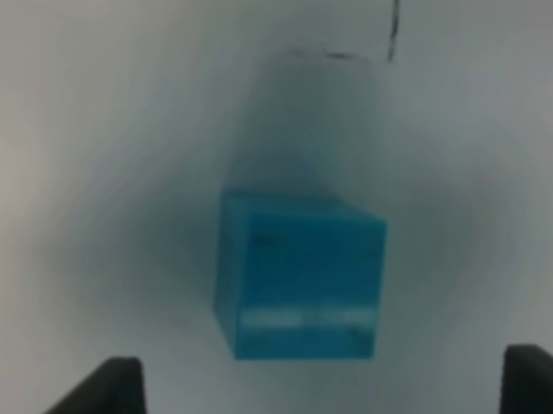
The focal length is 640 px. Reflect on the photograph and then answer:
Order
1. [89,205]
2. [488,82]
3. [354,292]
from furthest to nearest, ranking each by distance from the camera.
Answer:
[488,82] > [89,205] > [354,292]

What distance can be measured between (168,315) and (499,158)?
0.126 meters

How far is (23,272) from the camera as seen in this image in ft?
0.639

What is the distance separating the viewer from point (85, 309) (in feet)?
0.657

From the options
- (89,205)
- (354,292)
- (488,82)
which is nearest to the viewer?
(354,292)

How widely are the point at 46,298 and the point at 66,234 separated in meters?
0.020

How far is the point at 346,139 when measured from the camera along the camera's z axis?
0.701 feet

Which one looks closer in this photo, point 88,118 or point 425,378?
point 88,118

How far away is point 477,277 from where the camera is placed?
0.232 m

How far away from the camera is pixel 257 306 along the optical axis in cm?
16.8

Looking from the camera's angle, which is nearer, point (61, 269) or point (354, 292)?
point (354, 292)

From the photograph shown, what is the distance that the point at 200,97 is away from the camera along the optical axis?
201mm

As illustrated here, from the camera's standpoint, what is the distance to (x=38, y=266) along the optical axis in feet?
0.642

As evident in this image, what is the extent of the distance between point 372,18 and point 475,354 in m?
0.125

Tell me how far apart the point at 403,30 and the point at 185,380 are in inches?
5.31

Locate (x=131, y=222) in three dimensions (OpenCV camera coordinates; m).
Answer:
(-0.045, 0.005, 0.201)

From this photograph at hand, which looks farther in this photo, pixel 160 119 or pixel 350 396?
pixel 350 396

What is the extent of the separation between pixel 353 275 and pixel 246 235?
0.105 feet

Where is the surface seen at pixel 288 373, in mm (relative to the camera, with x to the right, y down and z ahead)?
(4, 57, 219)

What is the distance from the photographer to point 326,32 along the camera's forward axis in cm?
20.8

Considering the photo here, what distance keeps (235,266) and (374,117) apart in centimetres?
7.4

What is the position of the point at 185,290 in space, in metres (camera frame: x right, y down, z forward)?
(-0.029, 0.027, 0.207)

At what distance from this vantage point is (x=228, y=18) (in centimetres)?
20.0
